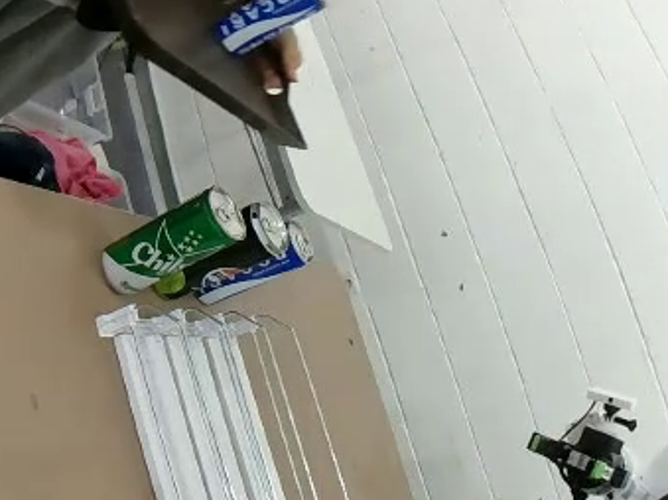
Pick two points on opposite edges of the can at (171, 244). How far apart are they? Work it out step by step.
Real span: about 4.7 cm
Opposite edges: (158, 217), (183, 266)
Apparent span = sqrt((183 - 158)^2 + (266 - 217)^2) = 55 px
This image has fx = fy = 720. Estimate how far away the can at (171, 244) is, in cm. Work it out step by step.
Distance = focal length * real span / apparent span = 720 * 4.7 / 55 = 61.5 cm
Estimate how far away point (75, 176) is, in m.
1.923
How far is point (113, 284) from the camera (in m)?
0.624
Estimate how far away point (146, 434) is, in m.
0.593
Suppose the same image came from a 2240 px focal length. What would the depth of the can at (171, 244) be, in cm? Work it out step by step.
Distance = focal length * real span / apparent span = 2240 * 4.7 / 55 = 191.4 cm
